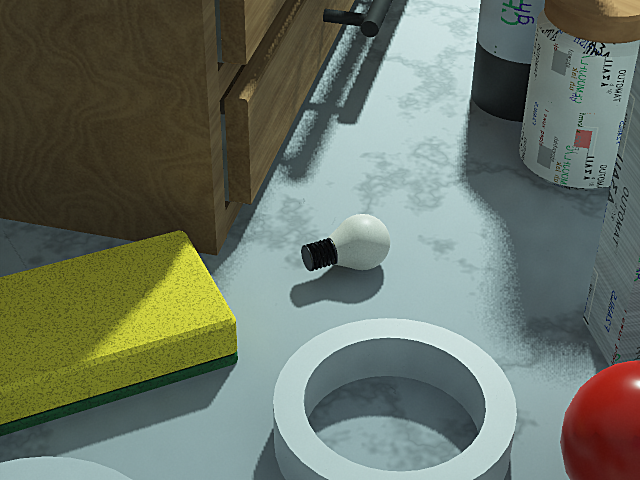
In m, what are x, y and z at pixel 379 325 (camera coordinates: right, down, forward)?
(0.027, 0.038, 0.515)

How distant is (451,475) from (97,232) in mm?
247

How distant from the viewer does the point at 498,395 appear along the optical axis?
1.583 feet

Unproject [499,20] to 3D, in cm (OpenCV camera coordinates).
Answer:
(10.3, -12.6, 66.0)

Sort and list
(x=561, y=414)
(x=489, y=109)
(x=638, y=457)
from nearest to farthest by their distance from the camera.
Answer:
(x=638, y=457)
(x=561, y=414)
(x=489, y=109)

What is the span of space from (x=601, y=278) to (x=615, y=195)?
45mm

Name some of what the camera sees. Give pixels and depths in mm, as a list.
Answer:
- bulb (350,245): 565 mm

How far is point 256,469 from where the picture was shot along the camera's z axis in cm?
48.1

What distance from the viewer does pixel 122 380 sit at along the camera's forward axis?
50.4 centimetres

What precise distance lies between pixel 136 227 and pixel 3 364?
4.97 inches

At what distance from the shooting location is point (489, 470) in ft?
1.49

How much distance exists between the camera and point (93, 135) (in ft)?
1.85

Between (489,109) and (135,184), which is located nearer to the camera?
(135,184)

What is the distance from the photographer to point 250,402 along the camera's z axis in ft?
1.68

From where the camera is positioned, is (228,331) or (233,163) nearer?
(228,331)

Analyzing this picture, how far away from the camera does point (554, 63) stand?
59.5 centimetres

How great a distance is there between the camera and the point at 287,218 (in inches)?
24.24

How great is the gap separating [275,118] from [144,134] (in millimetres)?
88
